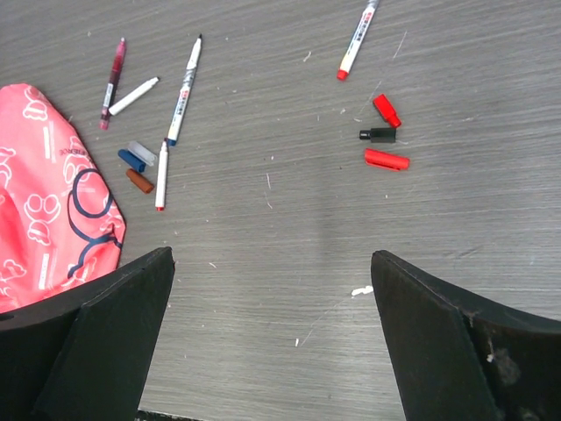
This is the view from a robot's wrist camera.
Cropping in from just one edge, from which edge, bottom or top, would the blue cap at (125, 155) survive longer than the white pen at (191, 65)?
Top
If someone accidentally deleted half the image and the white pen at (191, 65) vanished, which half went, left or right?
Left
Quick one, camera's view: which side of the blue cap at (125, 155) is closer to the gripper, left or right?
Right
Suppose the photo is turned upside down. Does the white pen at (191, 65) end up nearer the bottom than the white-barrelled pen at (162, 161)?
Yes
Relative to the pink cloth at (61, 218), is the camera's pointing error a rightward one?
Yes
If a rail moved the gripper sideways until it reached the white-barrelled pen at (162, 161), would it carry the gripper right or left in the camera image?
Left
